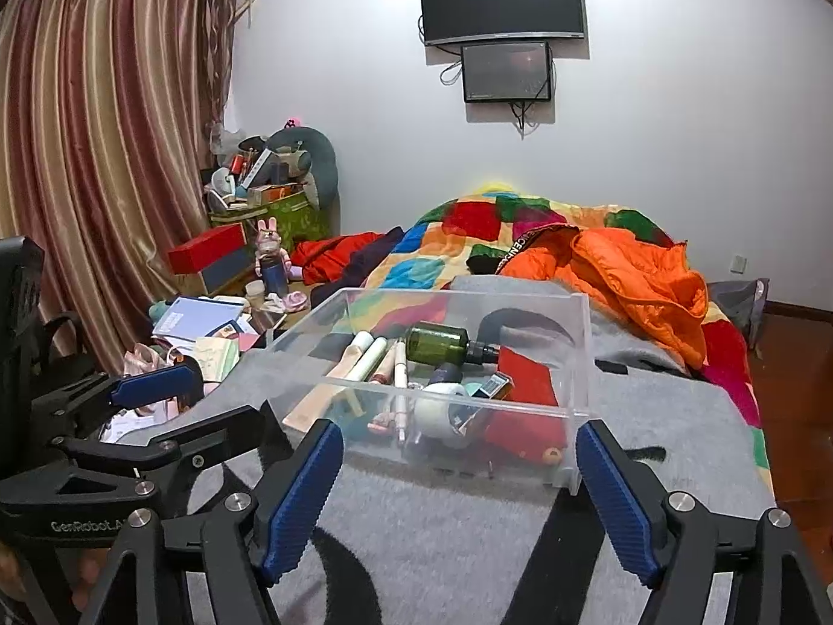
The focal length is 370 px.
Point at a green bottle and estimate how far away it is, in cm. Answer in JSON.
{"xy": [431, 342], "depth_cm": 35.0}
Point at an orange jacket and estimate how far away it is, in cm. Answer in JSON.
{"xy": [646, 285], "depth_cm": 52.8}
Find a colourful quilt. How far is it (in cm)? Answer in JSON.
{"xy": [492, 220], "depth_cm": 94.3}
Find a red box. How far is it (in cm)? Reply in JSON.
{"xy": [217, 241], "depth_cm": 111.1}
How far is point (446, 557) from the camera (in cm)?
19.5
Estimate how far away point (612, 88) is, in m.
1.321
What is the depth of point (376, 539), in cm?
20.7
